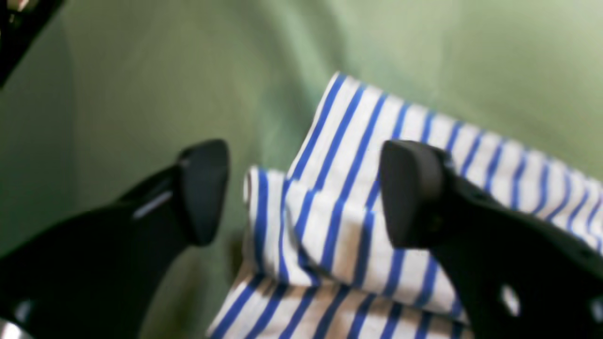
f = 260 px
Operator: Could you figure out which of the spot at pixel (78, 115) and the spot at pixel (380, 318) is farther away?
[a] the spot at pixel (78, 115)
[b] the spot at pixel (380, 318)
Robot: [a]
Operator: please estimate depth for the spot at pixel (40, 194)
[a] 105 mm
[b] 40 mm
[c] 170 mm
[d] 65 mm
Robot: [c]
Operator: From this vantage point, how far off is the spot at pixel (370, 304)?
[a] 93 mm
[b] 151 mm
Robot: [b]
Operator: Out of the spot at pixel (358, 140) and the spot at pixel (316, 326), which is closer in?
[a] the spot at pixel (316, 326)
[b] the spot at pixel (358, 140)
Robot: [a]
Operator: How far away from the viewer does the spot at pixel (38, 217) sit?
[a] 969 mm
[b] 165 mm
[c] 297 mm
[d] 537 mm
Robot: [b]
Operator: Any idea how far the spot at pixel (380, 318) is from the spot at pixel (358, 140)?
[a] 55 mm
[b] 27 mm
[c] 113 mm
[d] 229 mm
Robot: [c]
